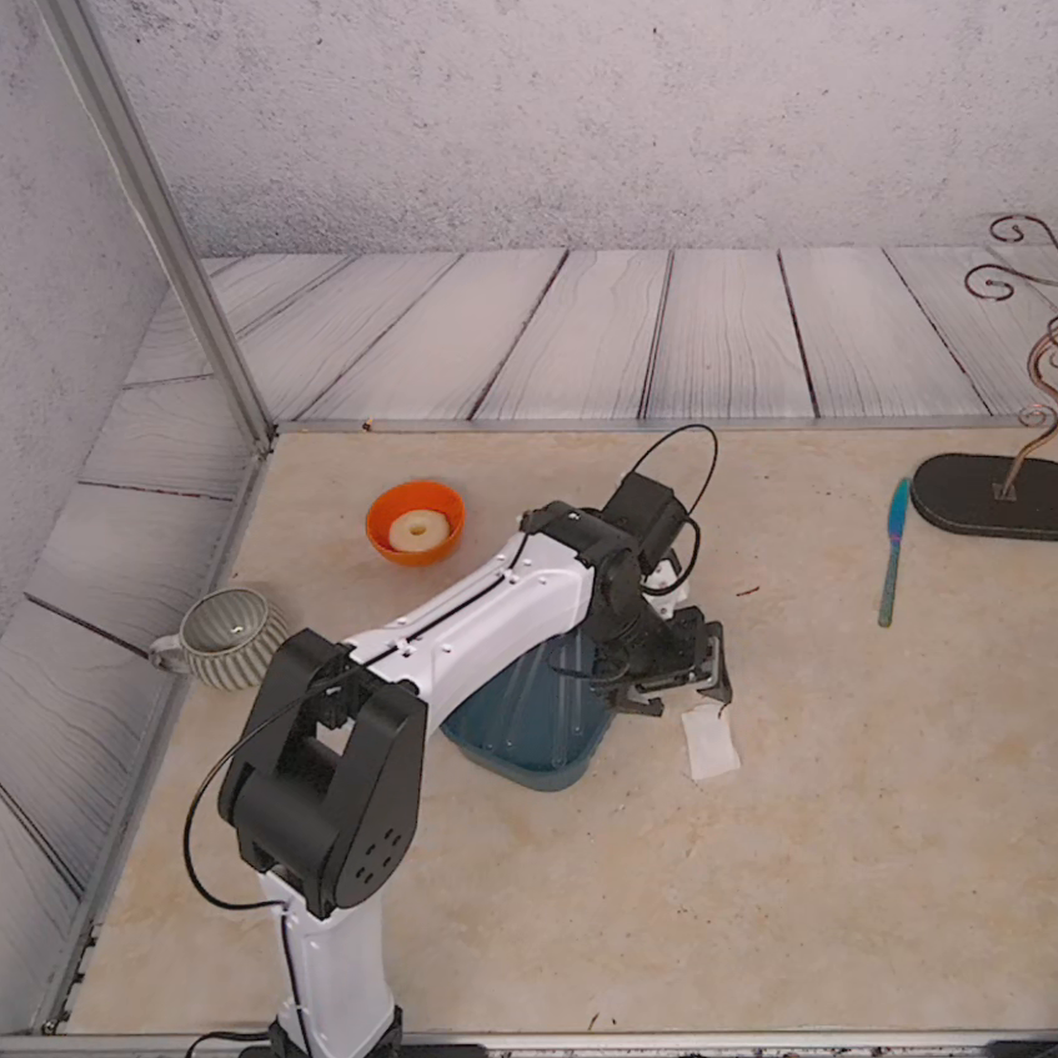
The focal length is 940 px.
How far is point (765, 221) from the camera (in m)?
1.058
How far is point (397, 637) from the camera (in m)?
0.538
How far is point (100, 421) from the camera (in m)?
0.937
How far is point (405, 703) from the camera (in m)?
0.493
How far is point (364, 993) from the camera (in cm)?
61.6
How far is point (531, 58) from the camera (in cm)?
92.2
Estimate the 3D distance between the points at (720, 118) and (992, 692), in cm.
65.8
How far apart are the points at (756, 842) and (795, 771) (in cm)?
8.2
